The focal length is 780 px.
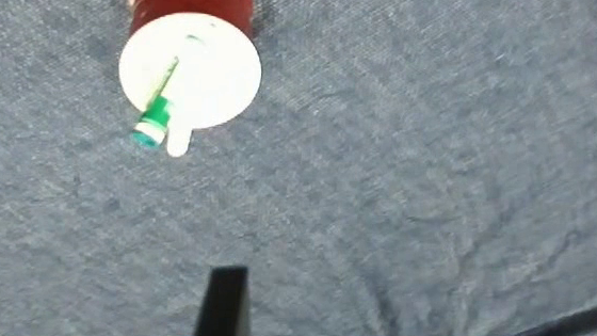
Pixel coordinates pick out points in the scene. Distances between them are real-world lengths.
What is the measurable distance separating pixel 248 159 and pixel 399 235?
0.188 m

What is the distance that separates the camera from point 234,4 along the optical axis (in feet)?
1.780

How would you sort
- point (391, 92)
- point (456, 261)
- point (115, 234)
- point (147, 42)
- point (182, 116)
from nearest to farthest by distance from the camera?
point (147, 42) < point (182, 116) < point (391, 92) < point (115, 234) < point (456, 261)

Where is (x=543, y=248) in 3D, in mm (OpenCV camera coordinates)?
(262, 86, 830)

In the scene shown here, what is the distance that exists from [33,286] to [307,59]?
1.262ft

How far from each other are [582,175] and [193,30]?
438 millimetres

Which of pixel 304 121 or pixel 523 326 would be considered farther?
pixel 523 326

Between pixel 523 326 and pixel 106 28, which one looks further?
pixel 523 326

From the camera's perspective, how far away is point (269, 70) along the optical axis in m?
0.643

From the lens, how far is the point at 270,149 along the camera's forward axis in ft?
2.303

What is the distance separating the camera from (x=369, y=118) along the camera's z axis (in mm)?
687

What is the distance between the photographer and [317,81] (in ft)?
2.152

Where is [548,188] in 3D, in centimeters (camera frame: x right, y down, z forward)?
(24.7, 2.0, 76.8)

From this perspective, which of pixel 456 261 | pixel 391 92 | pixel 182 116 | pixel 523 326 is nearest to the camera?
pixel 182 116

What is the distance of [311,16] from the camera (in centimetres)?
61.3

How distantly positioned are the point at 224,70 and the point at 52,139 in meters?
0.215

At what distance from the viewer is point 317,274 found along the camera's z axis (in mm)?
826

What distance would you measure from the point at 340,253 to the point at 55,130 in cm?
30.9

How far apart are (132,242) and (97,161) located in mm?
111

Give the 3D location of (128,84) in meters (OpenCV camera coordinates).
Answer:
(-0.113, -0.055, 0.528)

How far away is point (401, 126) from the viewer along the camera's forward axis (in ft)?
2.284

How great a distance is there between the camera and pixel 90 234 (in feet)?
2.470

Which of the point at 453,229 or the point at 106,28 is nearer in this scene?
the point at 106,28
